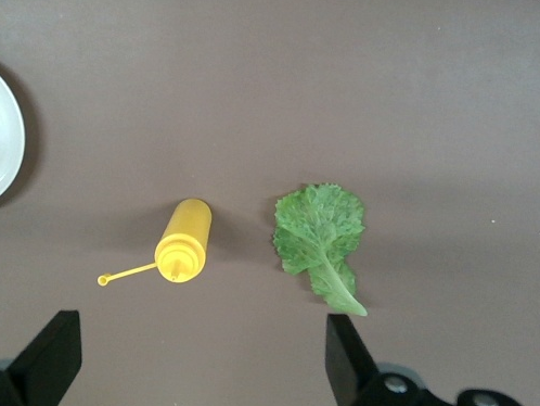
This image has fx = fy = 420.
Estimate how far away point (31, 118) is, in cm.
51.1
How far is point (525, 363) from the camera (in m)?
0.548
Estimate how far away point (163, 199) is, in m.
0.523
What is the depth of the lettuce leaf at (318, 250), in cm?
52.3
